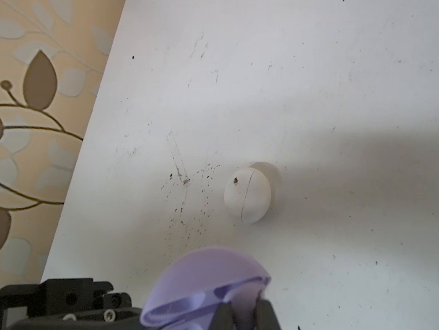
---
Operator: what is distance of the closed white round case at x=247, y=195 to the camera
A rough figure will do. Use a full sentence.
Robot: The closed white round case at x=247, y=195 appears at a camera distance of 26cm.
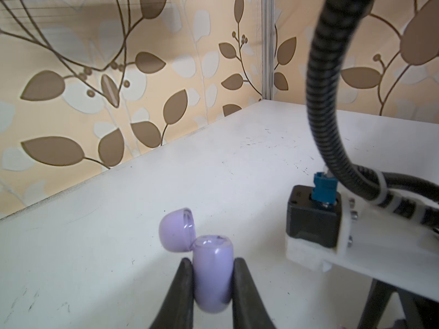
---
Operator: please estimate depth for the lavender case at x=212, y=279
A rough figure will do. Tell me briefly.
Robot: The lavender case at x=212, y=279 sits 8cm from the camera.
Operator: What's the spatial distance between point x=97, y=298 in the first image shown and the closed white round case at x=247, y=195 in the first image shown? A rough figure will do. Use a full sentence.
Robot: Going straight from point x=97, y=298 in the first image shown to the closed white round case at x=247, y=195 in the first image shown covers 14cm.
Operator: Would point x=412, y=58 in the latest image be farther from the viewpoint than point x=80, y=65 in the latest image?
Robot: Yep
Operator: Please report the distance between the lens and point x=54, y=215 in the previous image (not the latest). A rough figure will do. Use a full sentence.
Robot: The distance between the camera and point x=54, y=215 in the previous image (not the latest) comes out to 64cm.
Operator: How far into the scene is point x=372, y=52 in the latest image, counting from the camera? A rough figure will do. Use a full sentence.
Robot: Point x=372, y=52 in the latest image appears at a camera distance of 53cm.
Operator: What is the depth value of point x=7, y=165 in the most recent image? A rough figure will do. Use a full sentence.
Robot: Measured from the camera, point x=7, y=165 in the most recent image is 39cm away.
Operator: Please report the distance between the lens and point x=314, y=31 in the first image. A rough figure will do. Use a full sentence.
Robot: The range from the camera to point x=314, y=31 in the first image is 28cm.
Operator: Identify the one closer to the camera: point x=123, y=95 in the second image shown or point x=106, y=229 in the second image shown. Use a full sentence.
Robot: Comparing how far point x=123, y=95 in the second image shown and point x=106, y=229 in the second image shown are from the camera, the nearer is point x=106, y=229 in the second image shown.
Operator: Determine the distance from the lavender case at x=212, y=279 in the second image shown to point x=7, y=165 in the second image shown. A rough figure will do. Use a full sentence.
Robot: In the real scene, the lavender case at x=212, y=279 in the second image shown and point x=7, y=165 in the second image shown are separated by 56cm, point to point.
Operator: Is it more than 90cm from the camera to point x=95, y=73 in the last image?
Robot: Nope
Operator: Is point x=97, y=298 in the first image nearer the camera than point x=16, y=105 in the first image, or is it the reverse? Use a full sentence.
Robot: In the depth comparison of point x=97, y=298 in the first image and point x=16, y=105 in the first image, the closer one is point x=97, y=298 in the first image.
